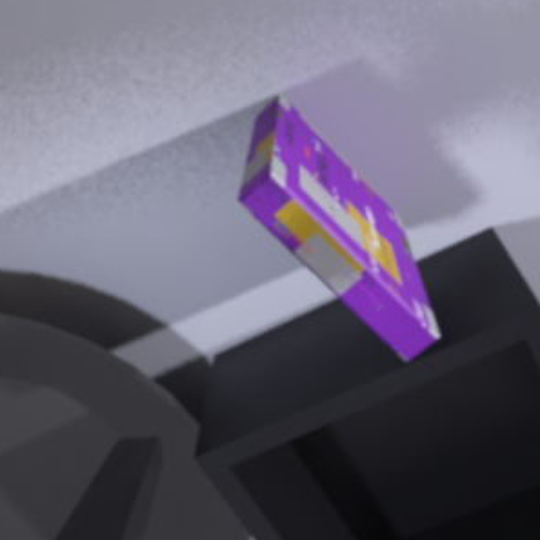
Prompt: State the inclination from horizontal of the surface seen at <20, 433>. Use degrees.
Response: 0

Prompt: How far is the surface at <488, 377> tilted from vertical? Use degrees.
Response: 90

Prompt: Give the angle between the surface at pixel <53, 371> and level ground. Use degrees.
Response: 26

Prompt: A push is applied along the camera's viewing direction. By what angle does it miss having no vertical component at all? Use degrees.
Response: 63

